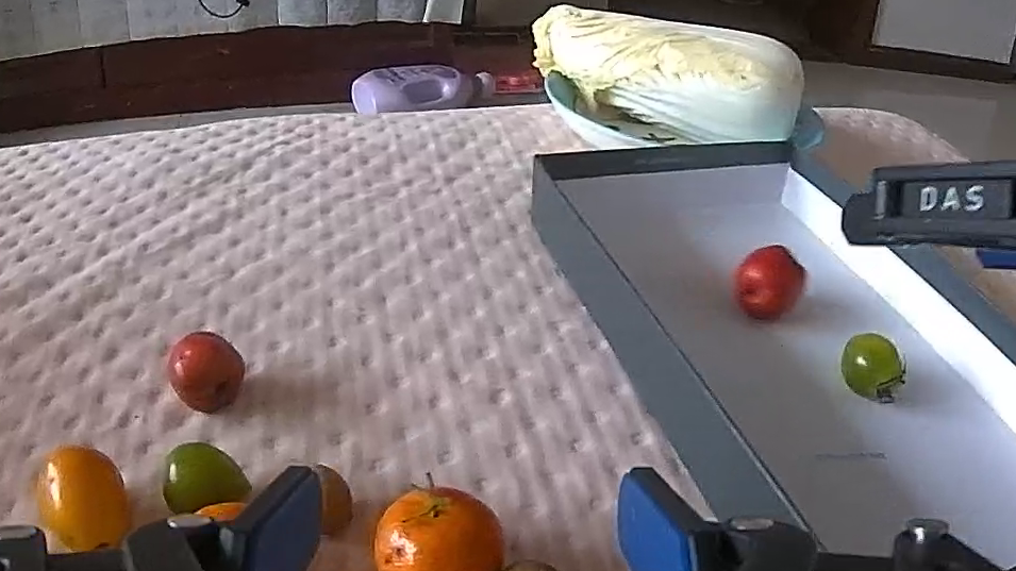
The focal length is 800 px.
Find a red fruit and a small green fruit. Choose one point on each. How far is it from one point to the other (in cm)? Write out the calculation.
Red fruit: at (205, 370), depth: about 29.9 cm
Small green fruit: at (873, 367), depth: about 31.2 cm
Difference in the image plane: about 27.9 cm
Depth difference = 31.2 - 29.9 = 1.3 cm
Straight-line distance = sqrt(difference in the image plane^2 + depth difference^2) = sqrt(27.9^2 + 1.3^2) = 27.9 cm
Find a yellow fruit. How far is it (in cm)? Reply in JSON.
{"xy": [83, 494], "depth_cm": 23.6}
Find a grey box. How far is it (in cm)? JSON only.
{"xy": [645, 324], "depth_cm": 31.0}
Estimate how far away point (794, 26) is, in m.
2.813
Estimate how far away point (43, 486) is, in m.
0.238
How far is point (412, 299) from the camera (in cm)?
38.3
